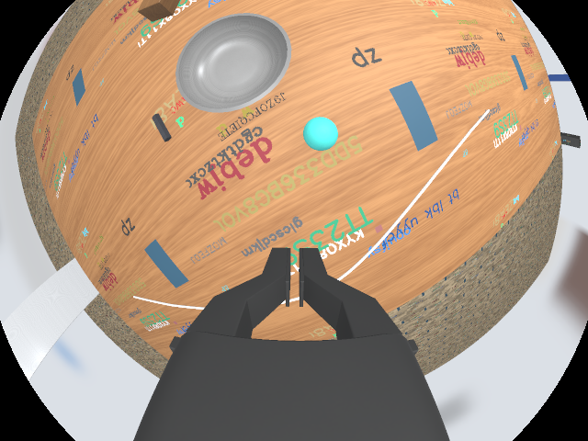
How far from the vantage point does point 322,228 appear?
0.578 ft

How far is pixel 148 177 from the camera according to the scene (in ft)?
0.514

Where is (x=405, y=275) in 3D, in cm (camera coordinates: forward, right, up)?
(19.8, 13.4, -6.5)

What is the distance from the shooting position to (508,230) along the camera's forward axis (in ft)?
3.826

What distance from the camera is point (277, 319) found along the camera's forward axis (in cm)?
22.0

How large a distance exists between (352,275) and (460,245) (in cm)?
15.9

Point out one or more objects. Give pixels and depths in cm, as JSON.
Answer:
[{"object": "bowl", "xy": [232, 62], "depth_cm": 11.9}, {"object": "ball", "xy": [320, 133], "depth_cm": 12.3}]

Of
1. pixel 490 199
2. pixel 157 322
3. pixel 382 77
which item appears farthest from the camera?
pixel 157 322

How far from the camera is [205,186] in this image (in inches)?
6.36

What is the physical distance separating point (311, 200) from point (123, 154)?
21.3 centimetres

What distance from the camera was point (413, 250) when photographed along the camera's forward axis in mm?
186

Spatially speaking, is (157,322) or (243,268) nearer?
(243,268)

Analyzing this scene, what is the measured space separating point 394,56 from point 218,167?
0.196m

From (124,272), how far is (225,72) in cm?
29.3

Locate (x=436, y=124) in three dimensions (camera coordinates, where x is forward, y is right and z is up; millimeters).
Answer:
(138, 142, 95)

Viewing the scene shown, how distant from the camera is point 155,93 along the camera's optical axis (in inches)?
4.96

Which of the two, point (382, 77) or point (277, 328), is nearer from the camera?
point (382, 77)

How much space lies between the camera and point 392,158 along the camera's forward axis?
153 mm
